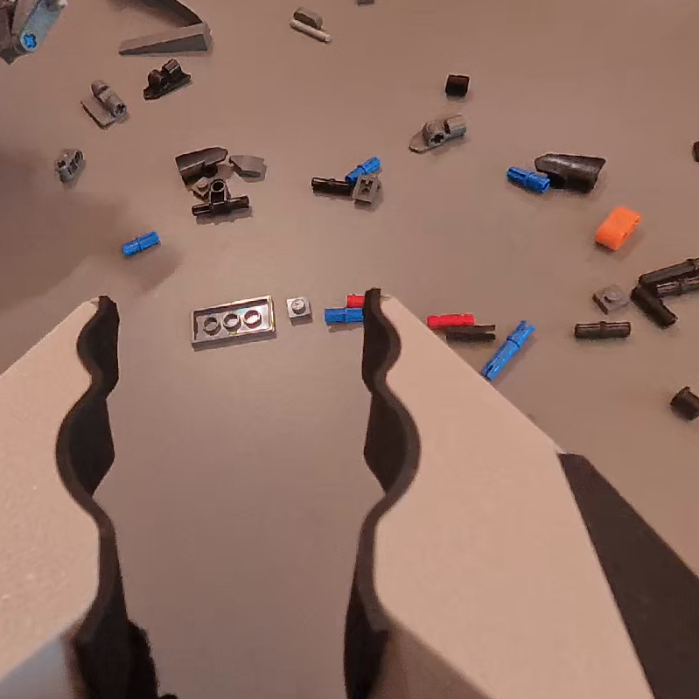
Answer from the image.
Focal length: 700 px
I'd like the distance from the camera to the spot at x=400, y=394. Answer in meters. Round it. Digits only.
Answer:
0.11
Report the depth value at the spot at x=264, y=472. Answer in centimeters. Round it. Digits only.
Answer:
24
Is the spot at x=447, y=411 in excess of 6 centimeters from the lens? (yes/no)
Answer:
Yes.
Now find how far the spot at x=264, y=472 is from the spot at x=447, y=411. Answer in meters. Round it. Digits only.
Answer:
0.14
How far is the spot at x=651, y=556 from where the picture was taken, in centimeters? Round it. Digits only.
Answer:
8
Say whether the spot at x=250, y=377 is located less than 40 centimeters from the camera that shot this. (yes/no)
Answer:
Yes.
